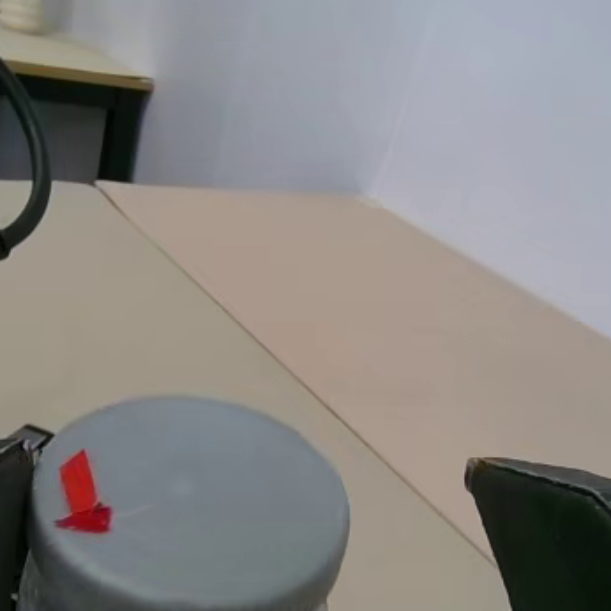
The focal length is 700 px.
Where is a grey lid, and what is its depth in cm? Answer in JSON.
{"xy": [223, 546], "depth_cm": 9.3}
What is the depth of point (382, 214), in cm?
87.1
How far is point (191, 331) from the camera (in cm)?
49.1
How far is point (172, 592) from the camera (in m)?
0.086
